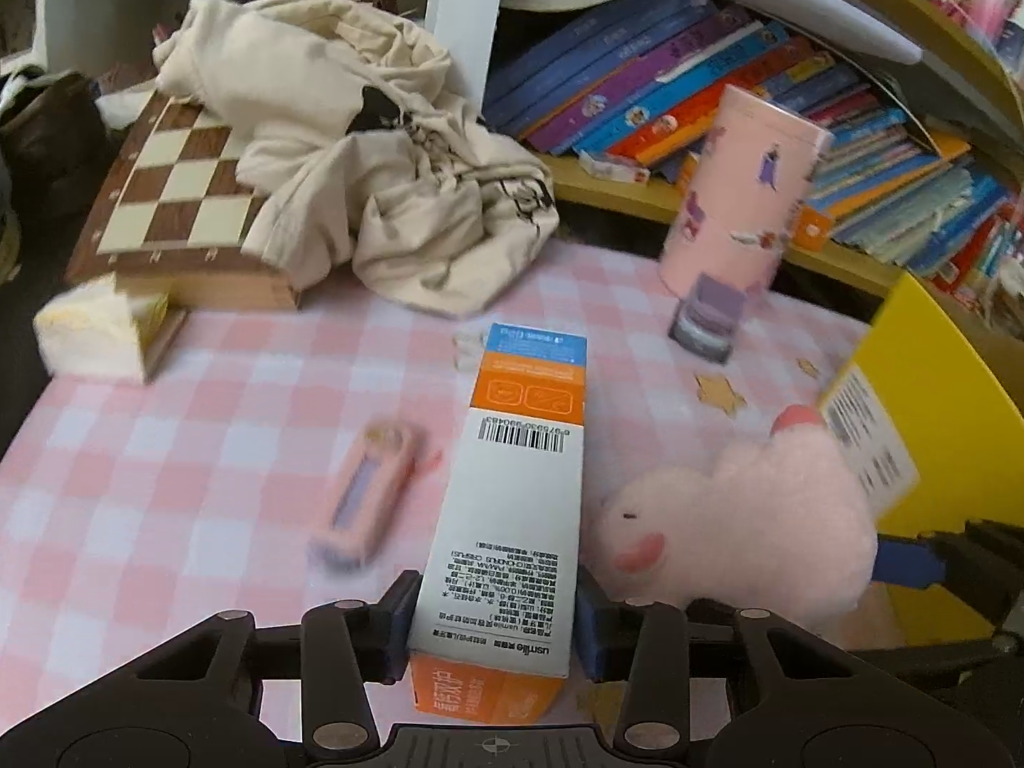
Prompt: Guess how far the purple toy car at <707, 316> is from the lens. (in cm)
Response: About 29.9 centimetres

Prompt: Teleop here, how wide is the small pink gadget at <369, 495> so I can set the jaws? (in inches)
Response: About 1.1 inches

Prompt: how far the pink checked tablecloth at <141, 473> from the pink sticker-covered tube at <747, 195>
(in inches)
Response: About 14.8 inches

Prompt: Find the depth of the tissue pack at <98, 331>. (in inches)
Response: About 8.2 inches

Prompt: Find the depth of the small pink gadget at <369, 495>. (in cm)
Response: About 19.8 centimetres

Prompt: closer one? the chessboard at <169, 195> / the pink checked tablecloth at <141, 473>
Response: The pink checked tablecloth

